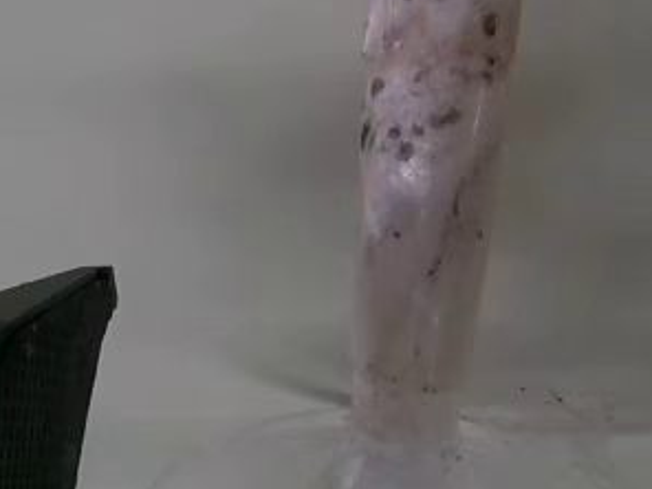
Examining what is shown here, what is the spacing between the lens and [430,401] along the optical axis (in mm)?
123

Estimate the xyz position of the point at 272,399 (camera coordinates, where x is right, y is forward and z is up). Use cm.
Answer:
(-0.9, 15.2, -2.7)

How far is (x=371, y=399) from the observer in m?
0.13

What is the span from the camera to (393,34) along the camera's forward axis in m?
0.10

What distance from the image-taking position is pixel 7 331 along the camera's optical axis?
3.00 inches

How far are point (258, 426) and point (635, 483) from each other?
0.06m

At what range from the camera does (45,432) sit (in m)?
0.08

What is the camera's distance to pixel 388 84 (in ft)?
0.33

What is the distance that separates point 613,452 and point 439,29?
7.2 cm

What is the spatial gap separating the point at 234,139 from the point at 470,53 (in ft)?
0.17

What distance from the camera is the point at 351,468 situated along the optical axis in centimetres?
14.7

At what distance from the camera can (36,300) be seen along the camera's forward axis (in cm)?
8.6

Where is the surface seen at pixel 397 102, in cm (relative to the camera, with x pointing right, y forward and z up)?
(0.8, 10.0, 1.6)

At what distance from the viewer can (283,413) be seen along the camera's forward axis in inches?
6.00

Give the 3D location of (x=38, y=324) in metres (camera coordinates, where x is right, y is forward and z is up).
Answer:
(-0.027, 0.081, -0.007)

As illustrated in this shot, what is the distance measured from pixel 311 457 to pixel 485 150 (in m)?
0.07
